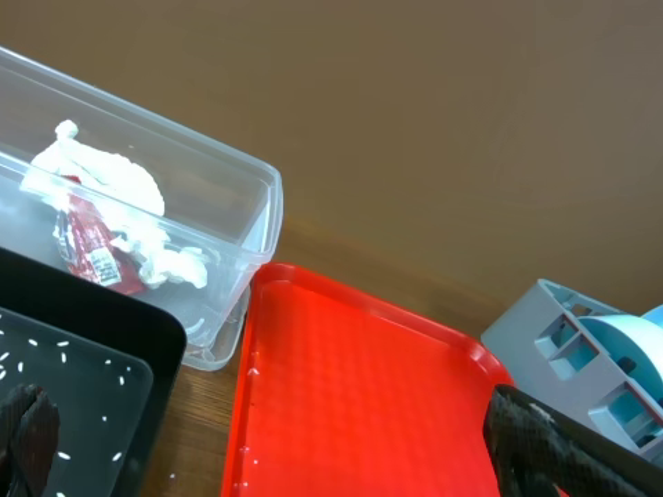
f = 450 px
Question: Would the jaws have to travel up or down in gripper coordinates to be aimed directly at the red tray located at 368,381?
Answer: In the gripper frame, pointing straight at the red tray located at 368,381 requires the gripper to move down.

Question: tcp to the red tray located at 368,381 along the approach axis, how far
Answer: Approx. 23.3 cm.

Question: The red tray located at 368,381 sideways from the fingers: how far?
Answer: For the red tray located at 368,381: 8.5 cm to the right.

